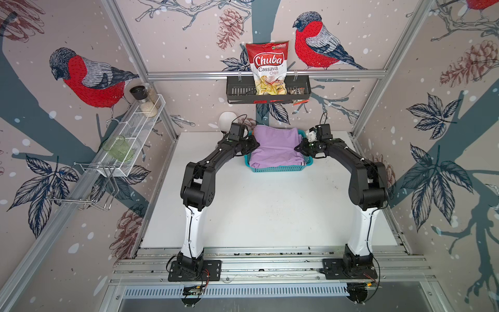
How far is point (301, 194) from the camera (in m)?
0.960
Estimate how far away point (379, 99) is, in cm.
103.5
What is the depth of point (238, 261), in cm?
78.4
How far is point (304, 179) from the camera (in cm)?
102.6
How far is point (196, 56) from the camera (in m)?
0.909
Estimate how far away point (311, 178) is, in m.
1.013
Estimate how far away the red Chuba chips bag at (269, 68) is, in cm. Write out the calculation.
Edge pixels: (251, 70), (287, 67)
Real size ≈ 15.8 cm
Apparent size = sqrt((287 - 251)^2 + (70 - 67)^2) = 36 px
Focal length ≈ 190 px
Depth = focal length * real size / apparent size = 190 * 15.8 / 36 = 83.4 cm
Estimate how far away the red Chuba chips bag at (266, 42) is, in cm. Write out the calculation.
Edge pixels: (245, 43), (288, 40)
Real size ≈ 18.1 cm
Apparent size = sqrt((288 - 245)^2 + (43 - 40)^2) = 43 px
Depth = focal length * real size / apparent size = 190 * 18.1 / 43 = 80.0 cm
